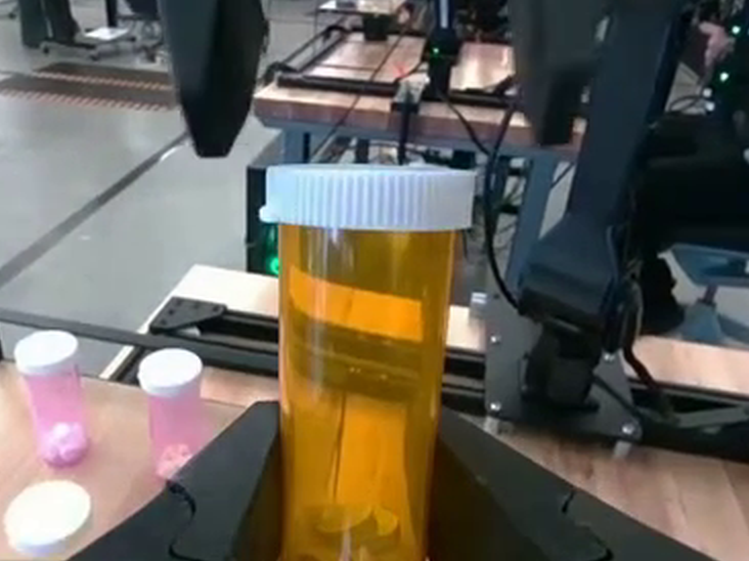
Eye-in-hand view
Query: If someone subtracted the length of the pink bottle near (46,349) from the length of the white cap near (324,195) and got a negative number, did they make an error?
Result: no
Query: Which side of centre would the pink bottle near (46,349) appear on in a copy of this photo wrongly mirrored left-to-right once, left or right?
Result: right
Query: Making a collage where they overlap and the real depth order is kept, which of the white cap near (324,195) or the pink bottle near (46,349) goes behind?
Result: the pink bottle
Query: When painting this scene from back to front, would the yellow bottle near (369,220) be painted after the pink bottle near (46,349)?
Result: yes
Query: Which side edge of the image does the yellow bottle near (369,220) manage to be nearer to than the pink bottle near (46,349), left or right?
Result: right
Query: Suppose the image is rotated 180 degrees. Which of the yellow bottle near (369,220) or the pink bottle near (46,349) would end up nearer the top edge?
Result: the pink bottle
